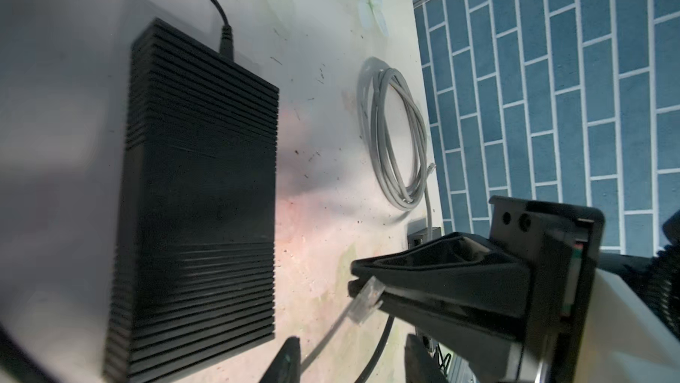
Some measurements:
Q1. If the switch at [195, 205] and the plug at [366, 300] were both pushed leftward across the camera's view, which of the switch at [195, 205] or the plug at [366, 300] would be in the lead?
A1. the switch

Q2. To push the switch at [195, 205] off the farther of the photo's left and right edges, which side of it do I poke, right or left?
A2. left

Q3. If you crop this photo a little at a time from the bottom edge, which of the switch at [195, 205] or the plug at [366, 300] gets cut off first?
A3. the plug

